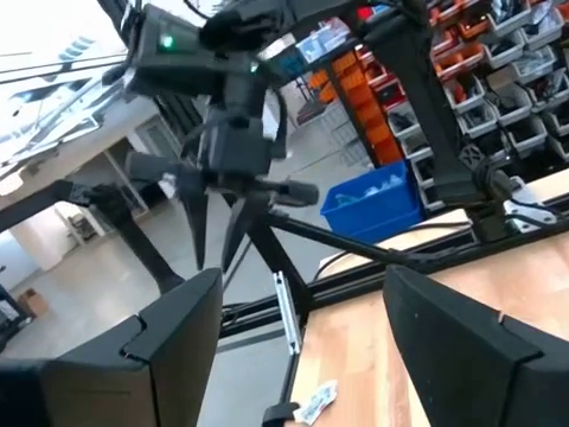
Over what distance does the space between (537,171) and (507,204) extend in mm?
1708

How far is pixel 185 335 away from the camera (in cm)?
7.1

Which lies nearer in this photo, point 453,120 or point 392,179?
point 453,120

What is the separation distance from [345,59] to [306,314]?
215.2cm

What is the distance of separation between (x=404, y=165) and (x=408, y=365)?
2491 mm

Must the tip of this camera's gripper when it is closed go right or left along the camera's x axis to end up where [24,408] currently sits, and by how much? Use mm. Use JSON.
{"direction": "left", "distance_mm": 29}

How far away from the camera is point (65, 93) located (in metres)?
4.78

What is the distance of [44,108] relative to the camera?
4.71 meters

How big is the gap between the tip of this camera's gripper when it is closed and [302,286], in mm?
655

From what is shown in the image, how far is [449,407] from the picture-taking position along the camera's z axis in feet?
0.25

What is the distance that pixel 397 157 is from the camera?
8.762ft

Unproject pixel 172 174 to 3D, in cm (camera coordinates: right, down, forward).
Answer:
(-10.4, -3.6, 34.8)

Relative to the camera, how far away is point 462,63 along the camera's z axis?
1963 millimetres

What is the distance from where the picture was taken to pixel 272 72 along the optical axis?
383mm

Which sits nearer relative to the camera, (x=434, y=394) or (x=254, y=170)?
(x=434, y=394)

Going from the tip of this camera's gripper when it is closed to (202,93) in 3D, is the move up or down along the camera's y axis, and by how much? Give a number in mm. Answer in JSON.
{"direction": "up", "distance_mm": 137}

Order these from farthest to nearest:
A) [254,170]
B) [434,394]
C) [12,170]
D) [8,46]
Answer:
1. [12,170]
2. [8,46]
3. [254,170]
4. [434,394]

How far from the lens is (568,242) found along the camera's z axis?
0.57 meters

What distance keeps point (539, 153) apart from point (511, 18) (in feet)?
2.30

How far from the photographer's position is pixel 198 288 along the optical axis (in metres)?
0.09

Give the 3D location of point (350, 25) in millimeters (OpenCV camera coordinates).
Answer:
(92, -263, 537)

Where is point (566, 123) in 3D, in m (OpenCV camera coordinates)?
(1.395, -0.444, 1.943)

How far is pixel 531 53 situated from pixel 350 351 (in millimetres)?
1901

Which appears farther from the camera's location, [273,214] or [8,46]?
[8,46]

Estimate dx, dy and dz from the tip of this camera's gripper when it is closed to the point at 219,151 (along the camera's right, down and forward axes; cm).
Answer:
(-6.3, -7.5, 22.8)

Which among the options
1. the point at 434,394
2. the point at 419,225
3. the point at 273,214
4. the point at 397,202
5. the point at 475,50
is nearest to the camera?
the point at 434,394

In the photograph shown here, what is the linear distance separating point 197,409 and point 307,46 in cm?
286.0
